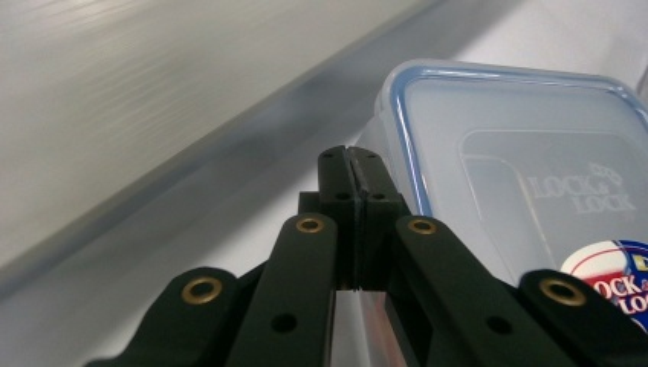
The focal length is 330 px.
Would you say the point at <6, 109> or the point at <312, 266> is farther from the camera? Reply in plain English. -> The point at <6, 109>.
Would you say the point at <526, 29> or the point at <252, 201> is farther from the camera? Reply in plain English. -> The point at <526, 29>.
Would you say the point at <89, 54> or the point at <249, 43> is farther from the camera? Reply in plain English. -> The point at <249, 43>.
